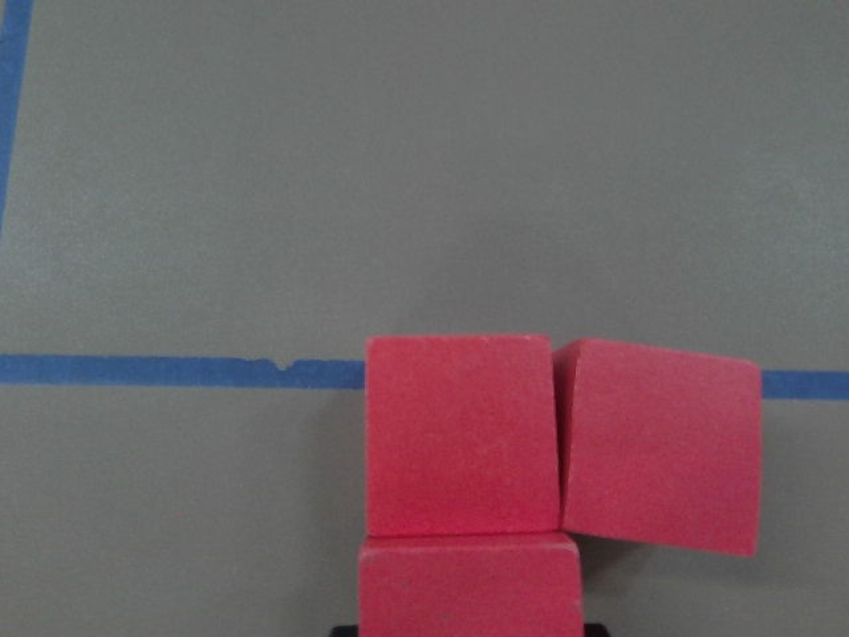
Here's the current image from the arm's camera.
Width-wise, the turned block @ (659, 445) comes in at 54 mm.
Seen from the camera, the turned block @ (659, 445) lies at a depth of 162 mm.
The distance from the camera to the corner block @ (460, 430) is 161 mm.
